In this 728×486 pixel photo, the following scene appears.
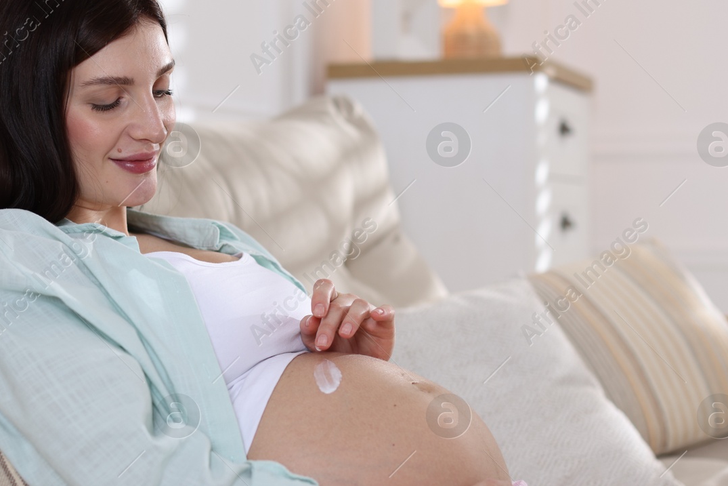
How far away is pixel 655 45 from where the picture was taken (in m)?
3.41

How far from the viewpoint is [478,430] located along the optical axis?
42.4 inches

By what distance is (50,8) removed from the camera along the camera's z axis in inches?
41.8

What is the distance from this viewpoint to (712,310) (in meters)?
1.92

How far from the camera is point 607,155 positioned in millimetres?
3470

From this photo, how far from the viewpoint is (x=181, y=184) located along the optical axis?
150 centimetres

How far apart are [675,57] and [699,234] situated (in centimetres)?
60

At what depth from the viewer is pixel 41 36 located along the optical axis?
3.45ft

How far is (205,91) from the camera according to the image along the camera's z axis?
2.28 m

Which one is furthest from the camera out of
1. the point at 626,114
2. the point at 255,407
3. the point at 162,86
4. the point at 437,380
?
the point at 626,114

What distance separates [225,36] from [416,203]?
0.66m

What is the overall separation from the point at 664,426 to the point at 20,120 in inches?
46.4

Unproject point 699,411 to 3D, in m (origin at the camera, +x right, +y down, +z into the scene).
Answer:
(0.58, 0.29, 1.74)

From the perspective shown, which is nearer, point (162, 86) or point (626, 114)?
point (162, 86)

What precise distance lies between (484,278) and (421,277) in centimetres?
57

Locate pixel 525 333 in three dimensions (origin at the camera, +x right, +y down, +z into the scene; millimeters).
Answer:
(248, 139, 1534)

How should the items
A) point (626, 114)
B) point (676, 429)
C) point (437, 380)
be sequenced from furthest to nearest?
point (626, 114)
point (676, 429)
point (437, 380)

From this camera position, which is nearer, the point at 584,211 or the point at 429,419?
the point at 429,419

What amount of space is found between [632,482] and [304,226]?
0.71m

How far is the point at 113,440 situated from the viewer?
819mm

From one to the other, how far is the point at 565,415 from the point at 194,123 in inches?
30.6

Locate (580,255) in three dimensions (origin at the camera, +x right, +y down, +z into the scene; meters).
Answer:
(0.64, 0.04, 2.96)

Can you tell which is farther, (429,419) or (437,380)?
(437,380)
